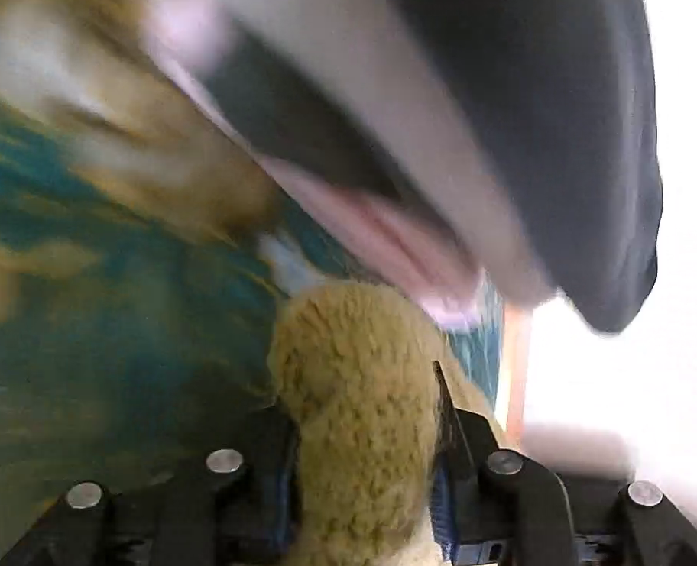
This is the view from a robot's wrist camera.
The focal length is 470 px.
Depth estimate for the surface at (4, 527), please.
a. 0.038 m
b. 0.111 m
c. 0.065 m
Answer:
b. 0.111 m
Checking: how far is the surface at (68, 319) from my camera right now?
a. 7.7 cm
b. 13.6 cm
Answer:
b. 13.6 cm
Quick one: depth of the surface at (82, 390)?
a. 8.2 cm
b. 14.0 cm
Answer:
b. 14.0 cm
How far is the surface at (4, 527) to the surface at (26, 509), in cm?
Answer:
1.1 cm
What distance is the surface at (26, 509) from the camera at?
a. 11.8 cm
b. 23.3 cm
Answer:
a. 11.8 cm
